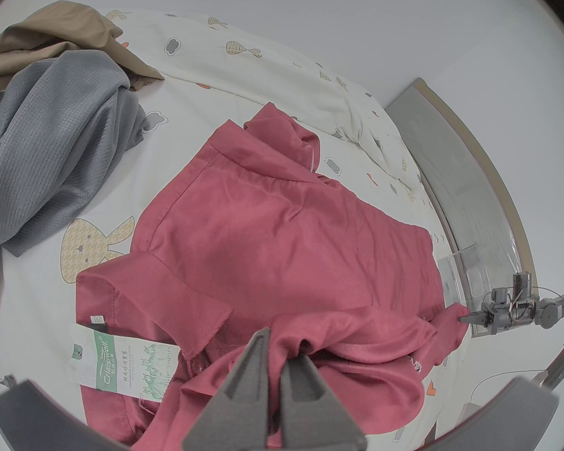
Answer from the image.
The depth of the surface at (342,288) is 21.9 centimeters.
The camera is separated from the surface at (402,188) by 56.7 centimeters.
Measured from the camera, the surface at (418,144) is 91.9 centimeters away.
